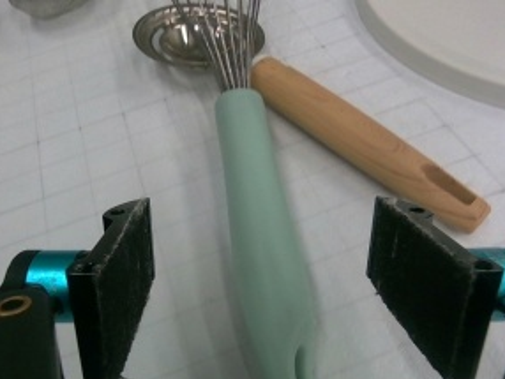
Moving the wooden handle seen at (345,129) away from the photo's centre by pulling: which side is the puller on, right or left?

Right

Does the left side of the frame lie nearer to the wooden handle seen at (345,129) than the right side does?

No

